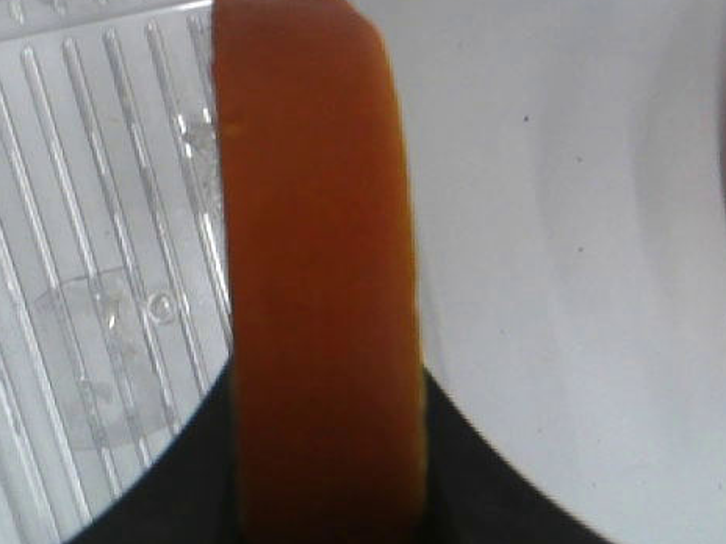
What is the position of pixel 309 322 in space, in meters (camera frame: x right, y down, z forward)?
(-0.005, 0.005, 0.072)

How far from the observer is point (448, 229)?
0.215 metres

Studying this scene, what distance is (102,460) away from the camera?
23.0 centimetres

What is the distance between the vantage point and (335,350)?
0.238ft

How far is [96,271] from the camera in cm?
21.4

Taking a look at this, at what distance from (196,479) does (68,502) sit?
0.172 metres

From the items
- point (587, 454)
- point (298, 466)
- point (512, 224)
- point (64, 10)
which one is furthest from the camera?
point (587, 454)

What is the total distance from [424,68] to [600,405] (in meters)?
0.110

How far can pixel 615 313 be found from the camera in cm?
22.4

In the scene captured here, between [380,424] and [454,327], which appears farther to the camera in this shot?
[454,327]

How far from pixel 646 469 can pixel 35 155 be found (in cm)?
19.6

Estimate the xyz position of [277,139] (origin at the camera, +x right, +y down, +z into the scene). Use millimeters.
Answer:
(-8, -12, 72)

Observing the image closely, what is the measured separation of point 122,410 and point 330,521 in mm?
166

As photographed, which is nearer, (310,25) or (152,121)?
(310,25)

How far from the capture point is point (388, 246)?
7.3cm

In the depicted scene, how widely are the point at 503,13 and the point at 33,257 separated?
14.4cm

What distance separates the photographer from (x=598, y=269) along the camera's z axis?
0.723 ft

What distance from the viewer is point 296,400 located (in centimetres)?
7.3

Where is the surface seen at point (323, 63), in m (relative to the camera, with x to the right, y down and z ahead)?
(-0.004, -0.021, 0.076)

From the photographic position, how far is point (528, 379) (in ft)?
0.751

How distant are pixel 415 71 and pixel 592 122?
1.94 inches

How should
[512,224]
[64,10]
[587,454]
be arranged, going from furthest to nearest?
[587,454] > [512,224] > [64,10]

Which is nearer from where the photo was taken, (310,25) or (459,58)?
(310,25)
